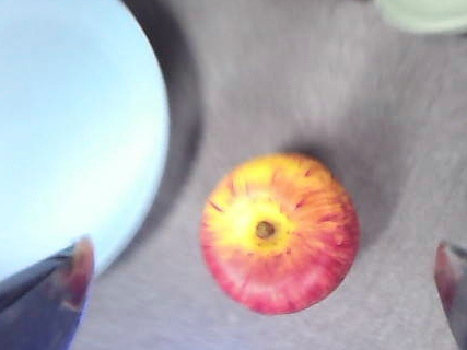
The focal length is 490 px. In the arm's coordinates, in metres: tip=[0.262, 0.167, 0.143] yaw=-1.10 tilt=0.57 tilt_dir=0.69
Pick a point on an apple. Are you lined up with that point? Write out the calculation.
Apple: at (281, 231)
Where the gripper would land: (288, 252)
Offset right in the image ≈ -0.003 m
Offset up in the image ≈ 0.008 m
Image right, in the arm's axes = (cos(yaw), sin(yaw)) = (cos(-1.10), sin(-1.10)) = (0.454, -0.891)
Image up, in the arm's axes = (-sin(yaw), cos(yaw)) = (0.891, 0.454)
Move = offset right * image right + offset up * image up = -0.003 * (0.454, -0.891) + 0.008 * (0.891, 0.454) = (0.006, 0.006) m
Target = tip + move = (0.262, 0.167) + (0.006, 0.006) = (0.268, 0.173) m
Distance to move = sqrt(0.006^2 + 0.006^2) = 0.008 m
Lined up (within 0.02 m)? 0.008 < 0.02, so yes
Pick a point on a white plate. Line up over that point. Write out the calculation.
White plate: at (41, 104)
Where the gripper would land: (288, 252)
Offset right in the image ≈ -0.151 m
Offset up in the image ≈ 0.084 m
Image right, in the arm's axes = (cos(yaw), sin(yaw)) = (cos(-1.10), sin(-1.10)) = (0.454, -0.891)
Image up, in the arm's axes = (-sin(yaw), cos(yaw)) = (0.891, 0.454)
Move = offset right * image right + offset up * image up = -0.151 * (0.454, -0.891) + 0.084 * (0.891, 0.454) = (0.006, 0.173) m
Target = tip + move = (0.262, 0.167) + (0.006, 0.173) = (0.268, 0.340) m
Distance to move = sqrt(0.006^2 + 0.173^2) = 0.173 m
Lined up before the move (within 0.02 m)? 0.173 >= 0.02, so no
